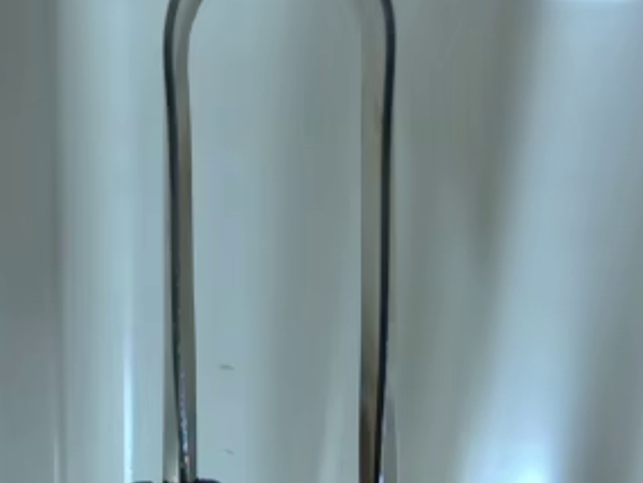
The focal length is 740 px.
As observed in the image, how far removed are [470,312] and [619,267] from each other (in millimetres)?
38

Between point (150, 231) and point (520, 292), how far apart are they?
0.301 ft

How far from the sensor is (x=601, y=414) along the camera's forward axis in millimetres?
205

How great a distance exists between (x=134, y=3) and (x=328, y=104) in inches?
1.88

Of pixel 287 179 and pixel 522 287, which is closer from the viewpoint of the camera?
pixel 287 179

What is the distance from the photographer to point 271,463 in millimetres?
188

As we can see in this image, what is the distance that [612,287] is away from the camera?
197 millimetres

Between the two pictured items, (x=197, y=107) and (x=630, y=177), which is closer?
(x=197, y=107)

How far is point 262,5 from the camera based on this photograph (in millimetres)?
159

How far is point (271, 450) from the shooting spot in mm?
187

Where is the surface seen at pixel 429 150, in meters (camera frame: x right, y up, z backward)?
(0.024, 0.021, -0.175)

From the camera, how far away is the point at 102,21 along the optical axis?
15.1 cm

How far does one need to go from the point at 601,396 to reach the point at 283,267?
91 mm

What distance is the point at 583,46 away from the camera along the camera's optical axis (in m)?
0.179

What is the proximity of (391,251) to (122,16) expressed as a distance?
0.081 m

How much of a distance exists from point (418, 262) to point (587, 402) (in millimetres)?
63

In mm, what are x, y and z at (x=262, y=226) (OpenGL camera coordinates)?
(-14, 3, -172)

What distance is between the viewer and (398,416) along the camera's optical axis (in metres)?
0.191

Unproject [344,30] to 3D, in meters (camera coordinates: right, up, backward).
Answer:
(0.004, 0.046, -0.164)

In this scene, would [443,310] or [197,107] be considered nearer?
[197,107]

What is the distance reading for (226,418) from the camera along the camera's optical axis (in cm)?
18.2
